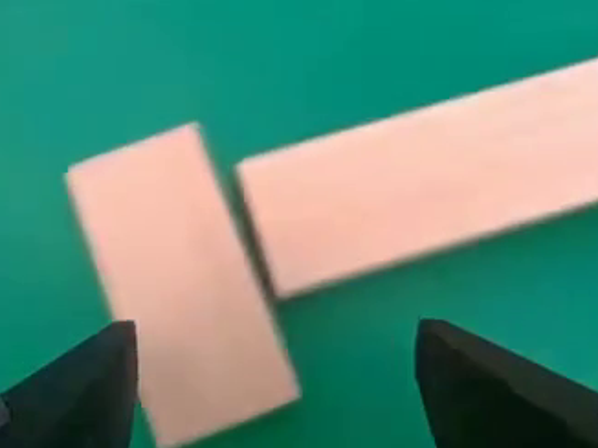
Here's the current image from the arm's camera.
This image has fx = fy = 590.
If the long tan wooden bar were picked up and set down at the short tan wooden block located at <180, 283>, which way would it have moved across the image: left or right?
=> Left.
With respect to the image's vertical axis, is the long tan wooden bar displaced down or up from the short tan wooden block located at <180, 283>?
=> Up.
